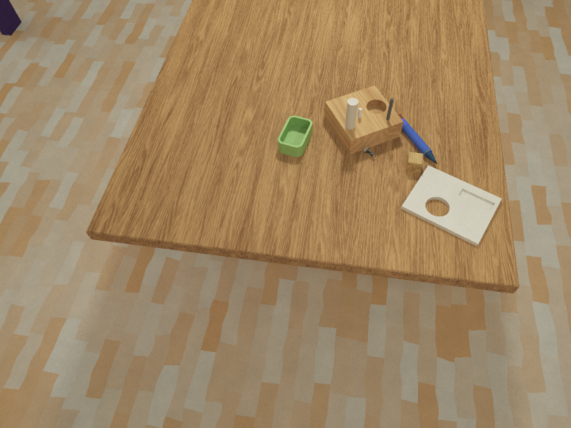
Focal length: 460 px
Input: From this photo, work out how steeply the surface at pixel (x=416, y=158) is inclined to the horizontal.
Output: 1 degree
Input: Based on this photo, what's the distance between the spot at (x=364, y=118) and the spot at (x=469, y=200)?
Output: 0.255 m
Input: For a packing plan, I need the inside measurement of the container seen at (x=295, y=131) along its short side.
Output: 0.043 m
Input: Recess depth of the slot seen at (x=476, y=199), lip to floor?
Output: 0.004 m
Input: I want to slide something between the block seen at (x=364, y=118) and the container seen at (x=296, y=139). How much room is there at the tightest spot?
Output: 0.042 m
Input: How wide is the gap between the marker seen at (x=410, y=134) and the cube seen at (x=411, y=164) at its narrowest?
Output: 0.013 m
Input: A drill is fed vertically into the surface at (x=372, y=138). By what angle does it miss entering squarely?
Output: 90 degrees
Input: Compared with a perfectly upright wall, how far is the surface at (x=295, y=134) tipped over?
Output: 90 degrees
